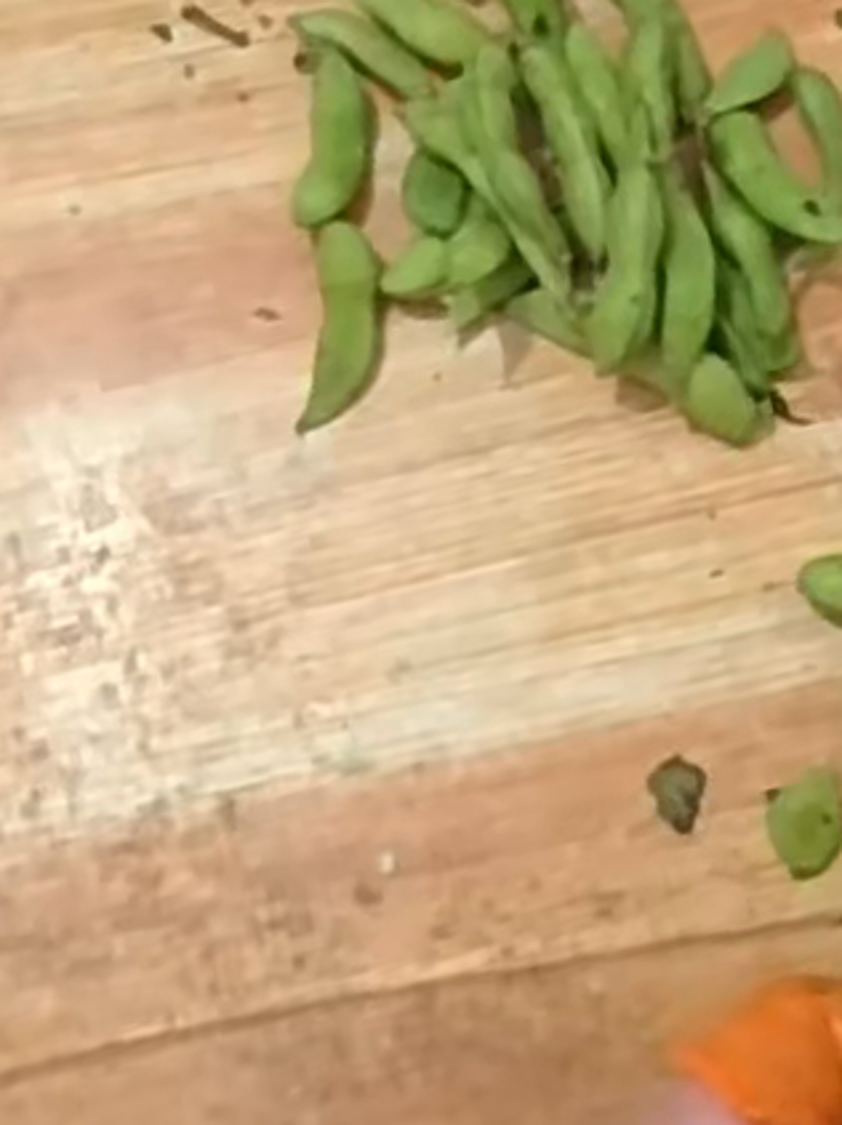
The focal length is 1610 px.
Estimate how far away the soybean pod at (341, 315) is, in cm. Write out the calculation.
Edges: (349, 222), (330, 424)
True size: about 3.9 cm
Apparent size = sqrt((349 - 330)^2 + (424 - 222)^2) = 203 px
Distance = focal length * true size / apparent size = 1610 * 3.9 / 203 = 30.9 cm
